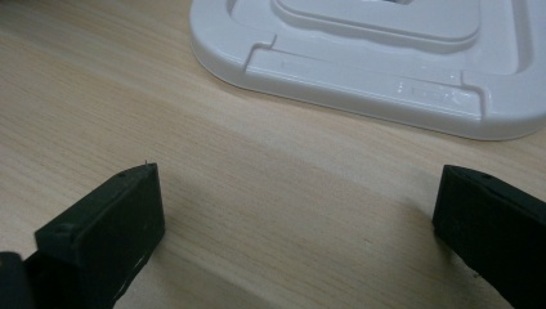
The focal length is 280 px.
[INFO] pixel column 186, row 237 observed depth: 9 centimetres
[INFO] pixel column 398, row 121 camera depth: 11 centimetres
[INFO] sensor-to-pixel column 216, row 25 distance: 12 centimetres
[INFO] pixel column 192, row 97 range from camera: 12 centimetres
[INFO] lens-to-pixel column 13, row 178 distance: 10 centimetres
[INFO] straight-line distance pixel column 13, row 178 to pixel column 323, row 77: 12 centimetres
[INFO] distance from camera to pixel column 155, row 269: 9 centimetres
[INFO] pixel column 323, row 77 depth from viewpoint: 11 centimetres
